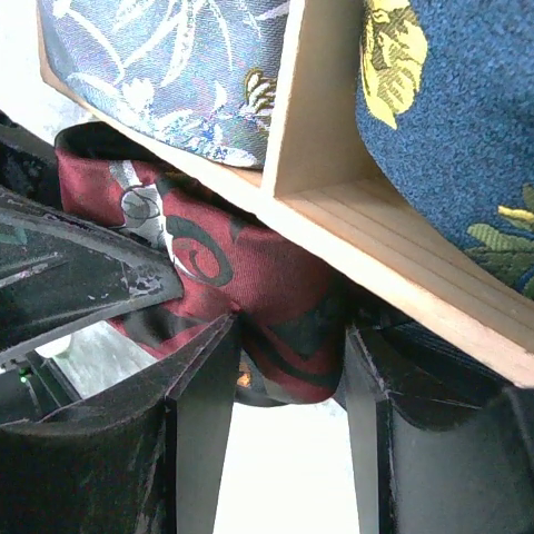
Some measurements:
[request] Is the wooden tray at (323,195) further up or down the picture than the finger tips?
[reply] up
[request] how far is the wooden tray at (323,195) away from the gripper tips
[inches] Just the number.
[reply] 2.2
